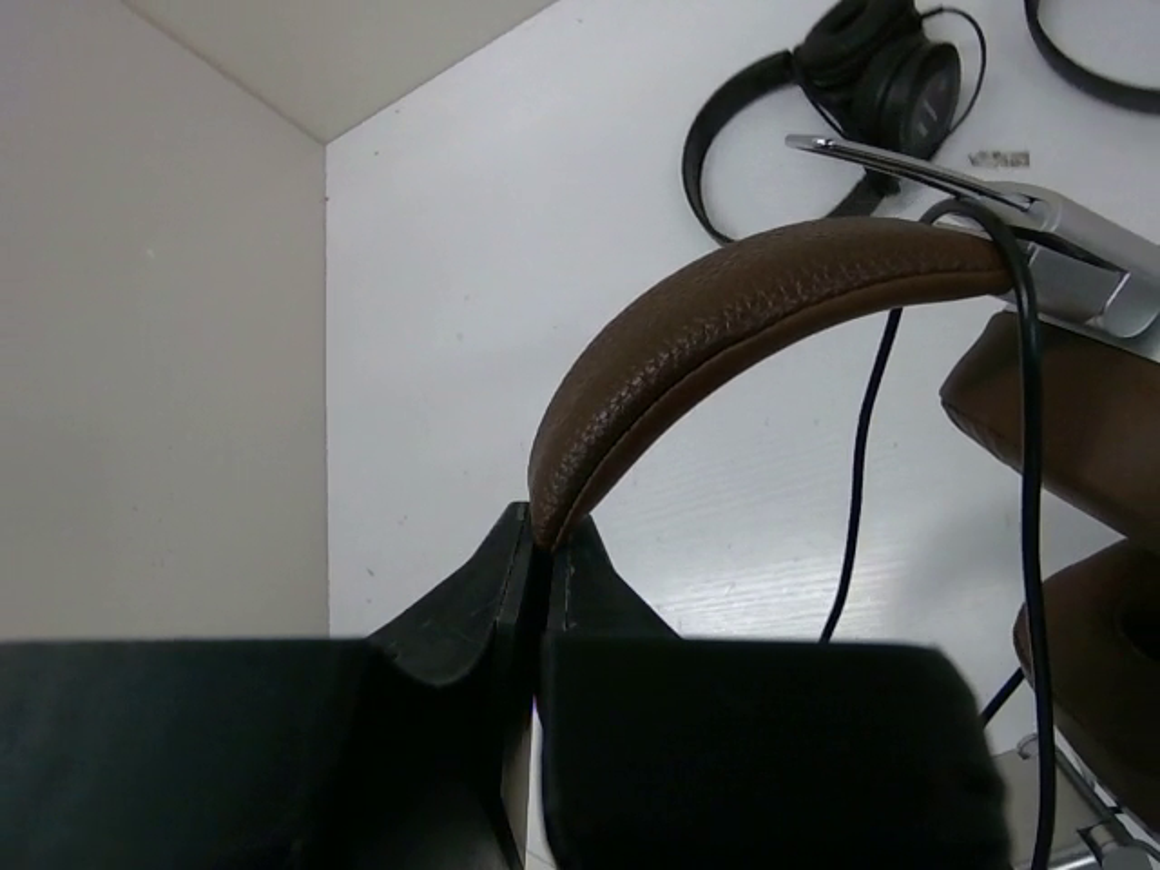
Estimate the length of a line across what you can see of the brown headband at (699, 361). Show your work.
Physical size ≈ 6.9 cm
Edge pixels: (532, 457), (933, 228)
Size in the image = √((933 − 532)² + (457 − 228)²) = 462 px
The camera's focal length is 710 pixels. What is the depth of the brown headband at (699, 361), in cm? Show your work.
Distance = focal length × physical size ÷ size in the image = 710 × 6.9 ÷ 462 = 10.6 cm
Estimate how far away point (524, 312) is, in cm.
54.9
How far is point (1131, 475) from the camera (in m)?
0.112
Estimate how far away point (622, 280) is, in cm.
51.1
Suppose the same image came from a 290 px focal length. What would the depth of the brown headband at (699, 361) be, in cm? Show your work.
Distance = focal length × physical size ÷ size in the image = 290 × 6.9 ÷ 462 = 4.3 cm
